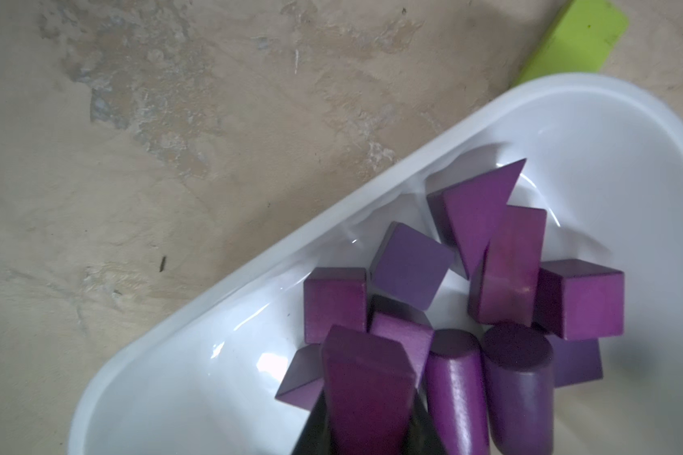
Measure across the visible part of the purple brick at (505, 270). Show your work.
Physical span ≈ 5.6 cm
Edge pixels: (498, 322), (514, 207)
Span in pixels = √((514 − 498)² + (322 − 207)²) = 116 px
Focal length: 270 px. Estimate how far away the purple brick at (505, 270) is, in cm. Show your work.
Distance = focal length × physical span ÷ span in pixels = 270 × 5.6 ÷ 116 = 13.0 cm
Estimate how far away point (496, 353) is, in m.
0.125
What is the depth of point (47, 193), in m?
0.154
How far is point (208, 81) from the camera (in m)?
0.149
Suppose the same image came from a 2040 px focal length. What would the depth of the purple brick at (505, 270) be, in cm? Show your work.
Distance = focal length × physical span ÷ span in pixels = 2040 × 5.6 ÷ 116 = 98.5 cm
